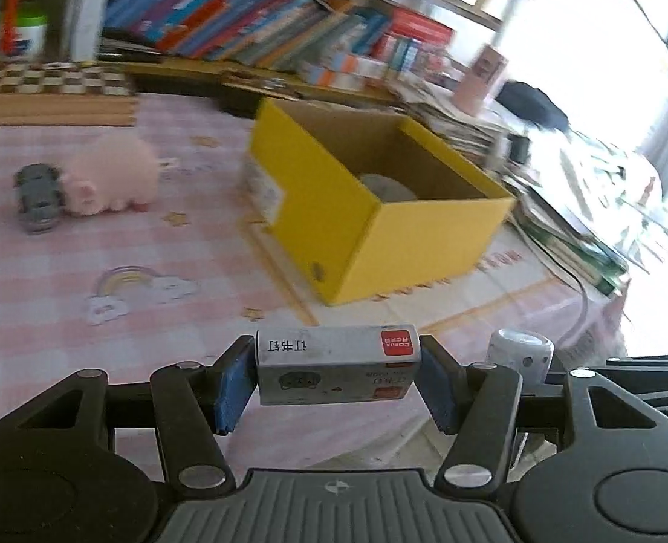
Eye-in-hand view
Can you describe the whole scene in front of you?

I'm looking over a cluttered table with a cloth on it, where an open yellow box sits near a pink pig and a small grey toy car. A row of books and piles of papers line the back and right side, with bright light coming in from the right. My black gripper is holding a small box in the foreground.

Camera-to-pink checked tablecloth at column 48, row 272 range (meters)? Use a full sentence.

The depth of the pink checked tablecloth at column 48, row 272 is 0.327 m.

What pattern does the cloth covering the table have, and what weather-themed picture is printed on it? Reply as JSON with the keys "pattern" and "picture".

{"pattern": "checked", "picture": "rainbow with clouds"}

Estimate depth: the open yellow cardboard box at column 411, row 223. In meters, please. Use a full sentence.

The open yellow cardboard box at column 411, row 223 sits 0.405 m from the camera.

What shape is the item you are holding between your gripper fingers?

A rectangular box

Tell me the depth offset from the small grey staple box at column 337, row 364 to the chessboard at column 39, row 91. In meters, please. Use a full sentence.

Along the optical axis, the chessboard at column 39, row 91 is offset behind the small grey staple box at column 337, row 364 by 0.329 m.

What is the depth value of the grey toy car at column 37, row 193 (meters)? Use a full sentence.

The grey toy car at column 37, row 193 sits 0.335 m from the camera.

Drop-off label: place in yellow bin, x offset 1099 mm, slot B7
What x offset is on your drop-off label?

1099 mm

